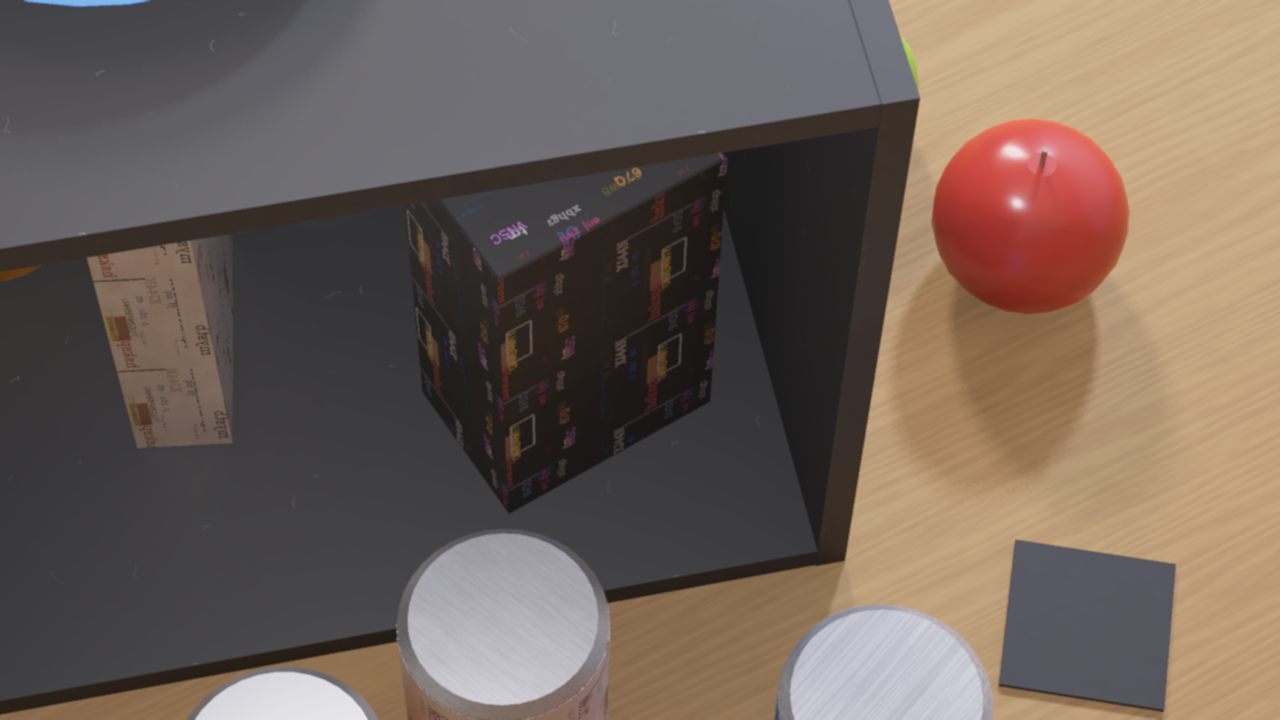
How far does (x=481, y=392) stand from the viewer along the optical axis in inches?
43.20

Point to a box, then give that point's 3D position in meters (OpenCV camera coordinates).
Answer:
[567,316], at (-0.026, -0.016, 1.055)

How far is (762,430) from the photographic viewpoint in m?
1.17

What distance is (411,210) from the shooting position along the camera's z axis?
1060mm

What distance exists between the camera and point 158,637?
1121mm

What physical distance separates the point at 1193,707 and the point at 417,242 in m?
0.35

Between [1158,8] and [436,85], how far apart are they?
505 mm

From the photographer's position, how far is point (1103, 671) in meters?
1.13

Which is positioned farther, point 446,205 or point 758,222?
point 758,222

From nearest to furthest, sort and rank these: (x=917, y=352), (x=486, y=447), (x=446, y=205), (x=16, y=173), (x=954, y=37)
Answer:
(x=16, y=173) → (x=446, y=205) → (x=486, y=447) → (x=917, y=352) → (x=954, y=37)

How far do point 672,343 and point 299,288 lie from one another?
0.576 ft

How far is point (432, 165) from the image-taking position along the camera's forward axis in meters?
0.88

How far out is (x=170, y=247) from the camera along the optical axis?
1.04 metres

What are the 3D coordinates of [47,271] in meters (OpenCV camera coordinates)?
(-0.243, -0.036, 1.207)

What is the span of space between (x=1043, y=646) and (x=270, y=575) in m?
0.30

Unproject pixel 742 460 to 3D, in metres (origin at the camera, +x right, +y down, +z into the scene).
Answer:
(0.041, 0.040, 1.165)

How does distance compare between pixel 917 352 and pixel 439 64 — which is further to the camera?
pixel 917 352

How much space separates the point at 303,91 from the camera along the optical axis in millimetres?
893
